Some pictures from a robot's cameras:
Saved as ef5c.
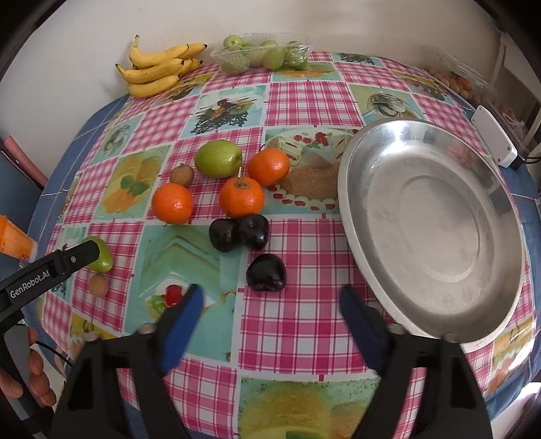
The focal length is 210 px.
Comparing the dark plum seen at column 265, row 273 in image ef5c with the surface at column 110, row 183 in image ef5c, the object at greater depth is the surface at column 110, row 183 in image ef5c.
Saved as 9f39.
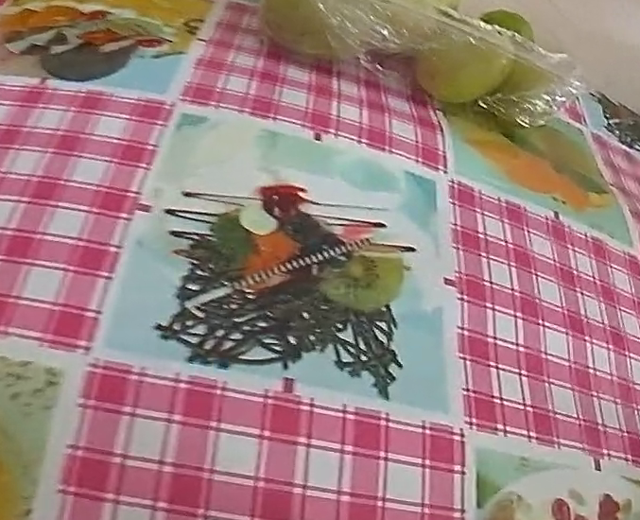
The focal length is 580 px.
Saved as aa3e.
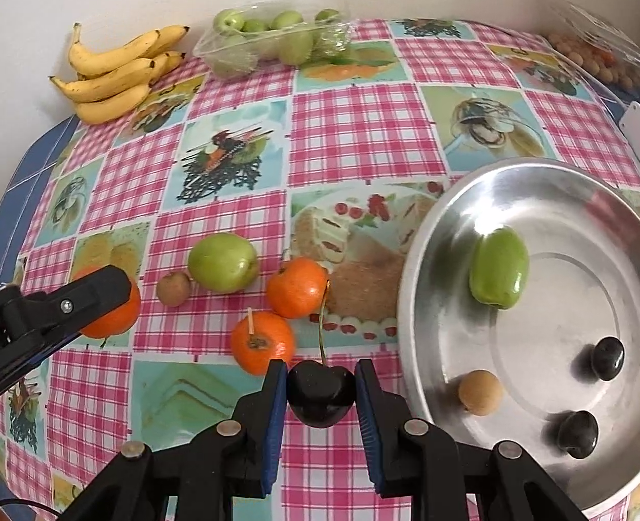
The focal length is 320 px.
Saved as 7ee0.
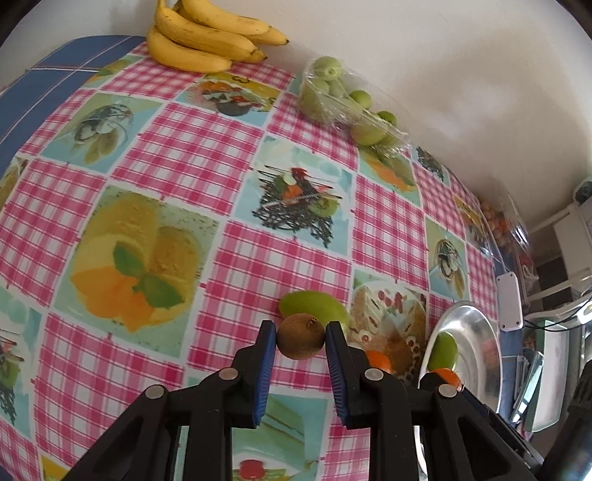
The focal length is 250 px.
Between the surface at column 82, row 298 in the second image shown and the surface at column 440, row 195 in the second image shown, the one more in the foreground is the surface at column 82, row 298 in the second image shown.
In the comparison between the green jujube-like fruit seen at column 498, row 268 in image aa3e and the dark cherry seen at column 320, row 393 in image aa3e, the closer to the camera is the dark cherry.
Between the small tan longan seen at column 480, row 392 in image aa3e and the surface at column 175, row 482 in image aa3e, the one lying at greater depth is the small tan longan seen at column 480, row 392 in image aa3e.
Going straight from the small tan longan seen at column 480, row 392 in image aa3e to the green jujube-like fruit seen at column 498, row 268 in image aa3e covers 2.7 in.
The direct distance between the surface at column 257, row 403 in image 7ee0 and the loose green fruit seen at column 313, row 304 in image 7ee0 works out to 4.3 in.
